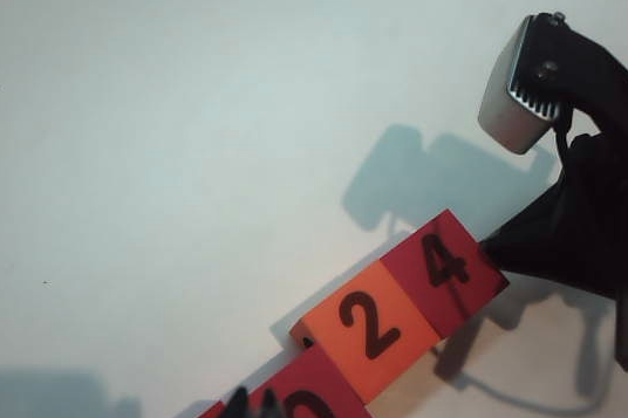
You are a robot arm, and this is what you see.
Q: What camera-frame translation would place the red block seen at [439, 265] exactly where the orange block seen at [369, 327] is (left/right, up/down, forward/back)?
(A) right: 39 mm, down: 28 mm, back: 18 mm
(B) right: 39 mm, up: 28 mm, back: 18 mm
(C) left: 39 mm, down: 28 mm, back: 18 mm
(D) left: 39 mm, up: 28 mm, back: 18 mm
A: (C) left: 39 mm, down: 28 mm, back: 18 mm
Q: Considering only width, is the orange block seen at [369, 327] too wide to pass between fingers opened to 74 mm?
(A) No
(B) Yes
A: (A) No
